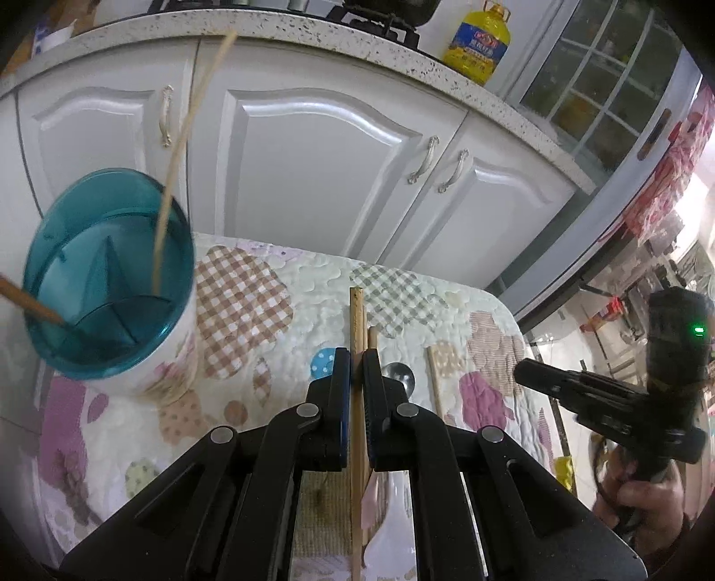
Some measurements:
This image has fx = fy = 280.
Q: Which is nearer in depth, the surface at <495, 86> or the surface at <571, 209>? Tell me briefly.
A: the surface at <571, 209>
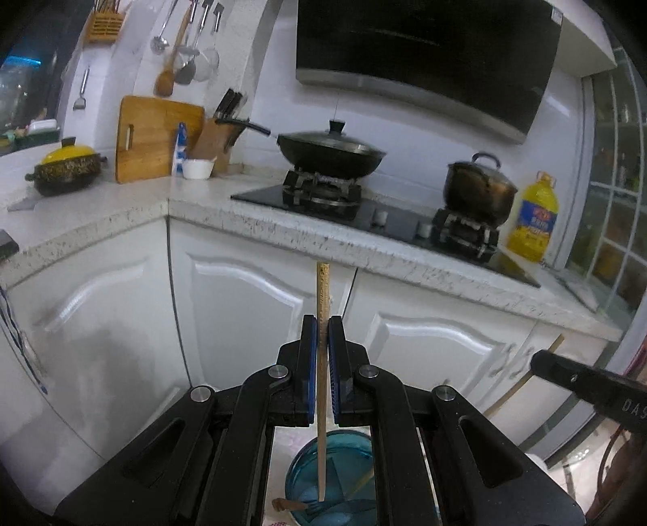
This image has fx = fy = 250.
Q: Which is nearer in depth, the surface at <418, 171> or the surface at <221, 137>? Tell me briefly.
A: the surface at <221, 137>
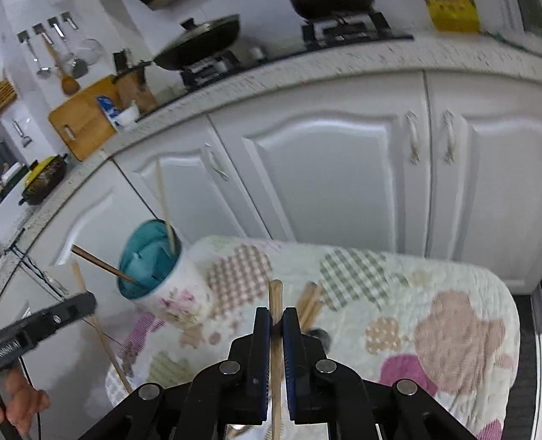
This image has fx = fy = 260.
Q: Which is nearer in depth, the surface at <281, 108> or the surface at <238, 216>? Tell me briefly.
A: the surface at <281, 108>
